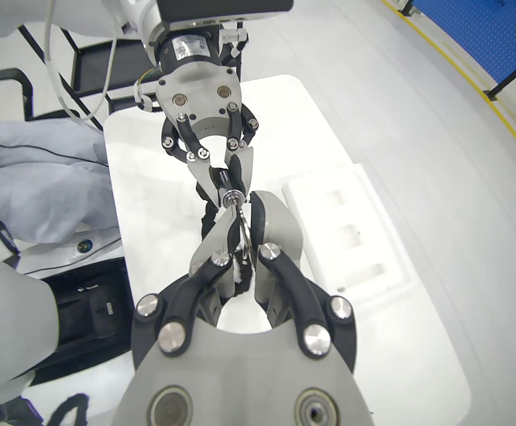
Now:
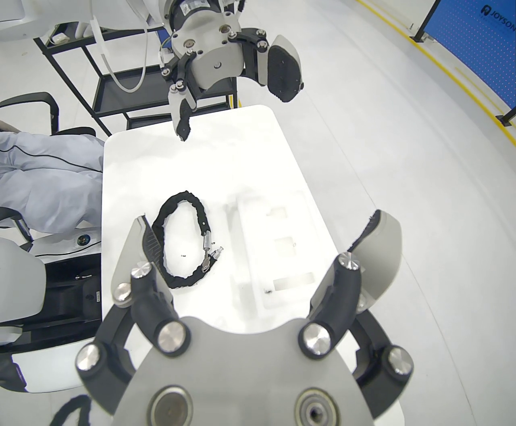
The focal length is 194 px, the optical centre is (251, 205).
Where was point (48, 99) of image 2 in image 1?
[19, 77]
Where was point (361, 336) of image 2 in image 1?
on the gripper
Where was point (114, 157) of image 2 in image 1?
[120, 142]
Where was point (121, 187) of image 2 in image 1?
[136, 179]
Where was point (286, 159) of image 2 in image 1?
[326, 137]
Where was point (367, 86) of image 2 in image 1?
[362, 61]
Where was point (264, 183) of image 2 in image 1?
[307, 166]
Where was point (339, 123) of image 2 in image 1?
[340, 100]
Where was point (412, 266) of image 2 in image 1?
[421, 240]
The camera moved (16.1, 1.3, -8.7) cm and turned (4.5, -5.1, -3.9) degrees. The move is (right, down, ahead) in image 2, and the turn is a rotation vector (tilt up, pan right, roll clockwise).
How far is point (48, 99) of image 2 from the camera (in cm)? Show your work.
Match in image 1: (19, 77)
Lens distortion: too large to triangulate
Estimated depth ≈ 73.8 cm
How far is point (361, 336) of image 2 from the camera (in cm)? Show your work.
Match in image 1: it moves with the camera, so can't triangulate
Estimated depth ≈ 7.5 cm
